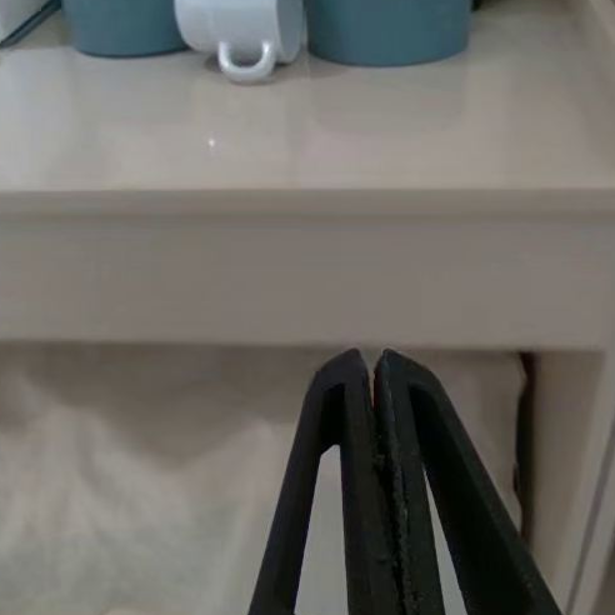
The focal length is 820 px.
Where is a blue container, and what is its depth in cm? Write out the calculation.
Position in the image: (386, 16)
Edge pixels: (308, 18), (469, 18)
Span in pixels = 469 - 308 = 161 px
Actual span ≈ 10.9 cm
Distance = focal length × actual span / span in pixels = 820 × 10.9 / 161 = 55.5 cm
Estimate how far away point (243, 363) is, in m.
0.756
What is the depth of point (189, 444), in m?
0.714
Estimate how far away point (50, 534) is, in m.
0.770
